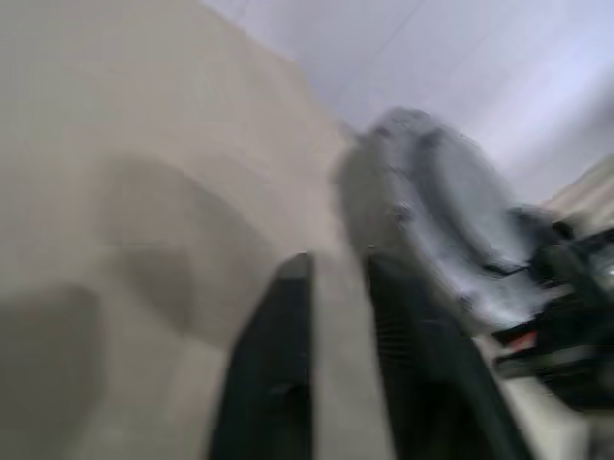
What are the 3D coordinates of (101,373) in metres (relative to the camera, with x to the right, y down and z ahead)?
(-0.060, 0.042, 0.111)

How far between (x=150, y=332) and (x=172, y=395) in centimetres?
2.3

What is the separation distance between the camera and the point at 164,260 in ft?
0.525

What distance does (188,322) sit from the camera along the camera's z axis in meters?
0.147

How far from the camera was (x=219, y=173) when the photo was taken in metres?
0.245

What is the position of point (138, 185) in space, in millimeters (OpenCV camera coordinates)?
(-78, -22, 178)

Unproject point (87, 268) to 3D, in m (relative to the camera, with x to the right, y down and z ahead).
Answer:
(-0.074, 0.013, 0.129)

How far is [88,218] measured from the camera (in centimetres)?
14.3

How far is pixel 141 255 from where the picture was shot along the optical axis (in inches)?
5.99

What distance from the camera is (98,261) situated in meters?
0.134

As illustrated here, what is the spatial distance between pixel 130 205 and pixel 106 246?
30mm

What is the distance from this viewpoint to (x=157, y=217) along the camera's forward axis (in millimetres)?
174

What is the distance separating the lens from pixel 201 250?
18.2cm

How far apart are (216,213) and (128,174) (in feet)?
0.171

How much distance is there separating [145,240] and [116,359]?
5.6 cm

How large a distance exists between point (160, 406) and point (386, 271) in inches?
3.29

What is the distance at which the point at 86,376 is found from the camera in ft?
0.354

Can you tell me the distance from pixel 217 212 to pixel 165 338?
0.094 metres
